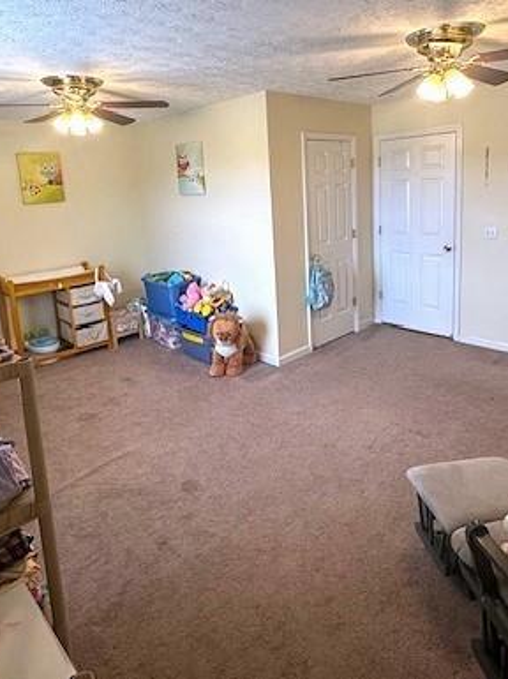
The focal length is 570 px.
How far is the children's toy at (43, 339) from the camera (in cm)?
548.8
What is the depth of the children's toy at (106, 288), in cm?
552.3
